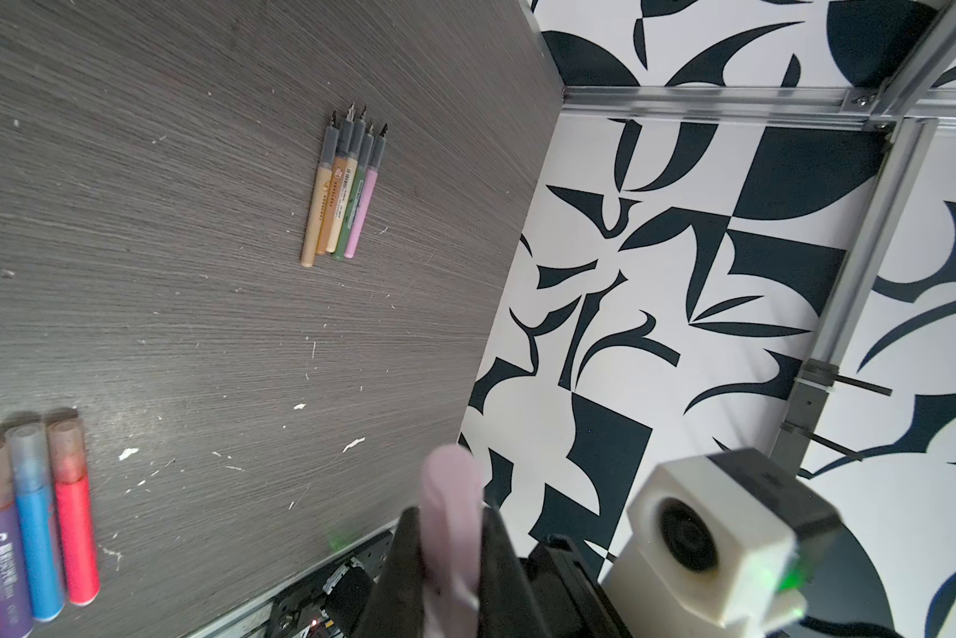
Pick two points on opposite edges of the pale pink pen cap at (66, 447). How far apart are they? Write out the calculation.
True span ≈ 3.7 cm
Opposite edges: (63, 420), (71, 483)
Span in the image = √((71 − 63)² + (483 − 420)²) = 64 px
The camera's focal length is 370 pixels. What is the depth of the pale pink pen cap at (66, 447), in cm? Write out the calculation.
Depth = focal length × true span / span in the image = 370 × 3.7 / 64 = 21.4 cm
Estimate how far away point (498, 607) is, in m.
0.063
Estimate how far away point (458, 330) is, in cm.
59.7
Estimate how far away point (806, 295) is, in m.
0.513
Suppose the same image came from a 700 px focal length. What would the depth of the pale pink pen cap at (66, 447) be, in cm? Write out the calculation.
Depth = focal length × true span / span in the image = 700 × 3.7 / 64 = 40.5 cm
